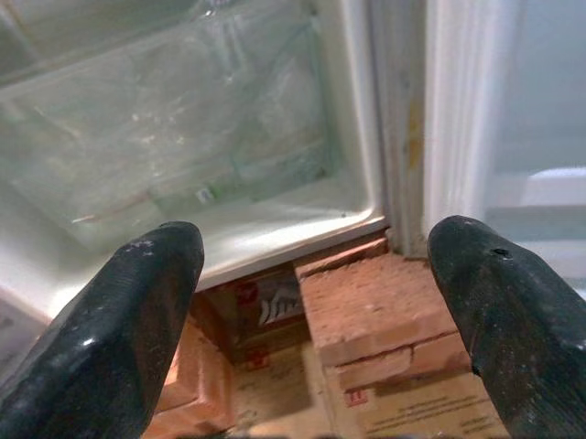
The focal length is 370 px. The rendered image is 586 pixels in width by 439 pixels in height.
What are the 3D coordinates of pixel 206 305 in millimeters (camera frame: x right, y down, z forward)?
(-134, 131, 577)

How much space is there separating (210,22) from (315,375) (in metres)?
0.473

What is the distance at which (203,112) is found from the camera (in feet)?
1.305

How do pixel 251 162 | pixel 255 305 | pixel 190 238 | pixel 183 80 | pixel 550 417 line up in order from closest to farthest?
pixel 550 417
pixel 190 238
pixel 183 80
pixel 251 162
pixel 255 305

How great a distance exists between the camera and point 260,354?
59.6 cm

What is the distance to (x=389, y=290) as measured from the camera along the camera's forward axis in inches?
15.58

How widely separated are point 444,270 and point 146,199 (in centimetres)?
42.6

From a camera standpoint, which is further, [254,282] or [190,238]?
[254,282]

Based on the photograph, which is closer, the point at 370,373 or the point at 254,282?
the point at 370,373

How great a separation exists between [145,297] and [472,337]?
6.8cm

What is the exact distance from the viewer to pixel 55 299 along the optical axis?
0.430 m

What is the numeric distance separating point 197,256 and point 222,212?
389mm

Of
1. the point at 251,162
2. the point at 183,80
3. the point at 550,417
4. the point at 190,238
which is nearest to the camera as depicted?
the point at 550,417

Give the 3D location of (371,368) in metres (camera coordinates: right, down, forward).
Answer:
(0.088, 0.169, 0.425)

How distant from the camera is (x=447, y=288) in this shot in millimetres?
91

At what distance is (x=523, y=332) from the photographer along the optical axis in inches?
2.54

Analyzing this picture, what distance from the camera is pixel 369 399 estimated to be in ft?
1.680

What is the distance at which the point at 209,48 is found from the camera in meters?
0.351

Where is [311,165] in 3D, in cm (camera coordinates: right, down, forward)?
(2.2, -6.8, 46.8)

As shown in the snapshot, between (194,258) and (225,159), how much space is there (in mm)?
366

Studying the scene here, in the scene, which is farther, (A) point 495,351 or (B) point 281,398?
(B) point 281,398

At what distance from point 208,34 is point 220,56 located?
2.3 cm

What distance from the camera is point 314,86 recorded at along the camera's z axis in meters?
0.398
